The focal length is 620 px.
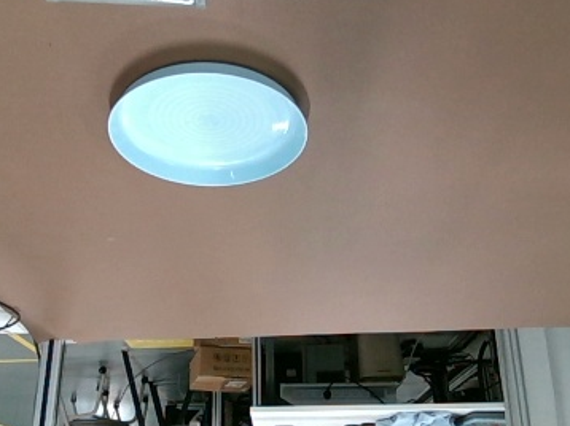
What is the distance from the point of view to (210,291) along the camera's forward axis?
100.1 cm

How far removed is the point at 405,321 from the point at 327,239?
41.8cm

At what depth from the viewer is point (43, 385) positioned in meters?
1.328

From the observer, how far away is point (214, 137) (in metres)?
0.607

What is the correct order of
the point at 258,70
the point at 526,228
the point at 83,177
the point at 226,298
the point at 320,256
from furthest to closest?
the point at 226,298, the point at 320,256, the point at 526,228, the point at 83,177, the point at 258,70

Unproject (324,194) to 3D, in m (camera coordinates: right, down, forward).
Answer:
(0.045, -0.021, 0.726)

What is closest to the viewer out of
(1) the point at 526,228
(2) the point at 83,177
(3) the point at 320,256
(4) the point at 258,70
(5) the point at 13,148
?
(4) the point at 258,70

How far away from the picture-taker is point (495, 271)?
3.135 ft

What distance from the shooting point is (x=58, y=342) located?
1.279 meters

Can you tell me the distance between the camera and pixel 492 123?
61.0cm

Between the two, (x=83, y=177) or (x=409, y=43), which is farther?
(x=83, y=177)

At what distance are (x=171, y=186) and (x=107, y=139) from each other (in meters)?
0.110

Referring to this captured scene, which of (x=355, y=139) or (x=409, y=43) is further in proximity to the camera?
(x=355, y=139)

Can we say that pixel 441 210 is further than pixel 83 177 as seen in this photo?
Yes

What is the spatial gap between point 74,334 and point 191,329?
9.46 inches

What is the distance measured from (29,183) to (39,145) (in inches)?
3.34

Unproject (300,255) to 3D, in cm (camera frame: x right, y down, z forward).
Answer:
(2.1, 6.1, 88.4)

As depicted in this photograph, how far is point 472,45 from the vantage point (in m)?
0.511

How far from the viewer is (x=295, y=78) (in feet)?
1.774

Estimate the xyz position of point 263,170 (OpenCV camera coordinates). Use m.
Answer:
(-0.023, -0.043, 0.637)

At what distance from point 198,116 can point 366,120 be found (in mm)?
160

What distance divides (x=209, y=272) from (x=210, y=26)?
511 mm

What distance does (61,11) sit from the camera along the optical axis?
1.511ft
